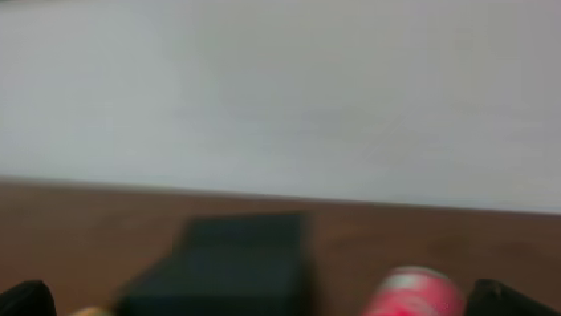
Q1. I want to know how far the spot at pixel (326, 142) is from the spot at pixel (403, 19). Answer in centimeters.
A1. 20.7 centimeters

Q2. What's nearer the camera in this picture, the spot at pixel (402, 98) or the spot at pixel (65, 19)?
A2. the spot at pixel (402, 98)

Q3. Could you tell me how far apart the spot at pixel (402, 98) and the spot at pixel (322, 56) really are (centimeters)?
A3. 12.2 centimeters

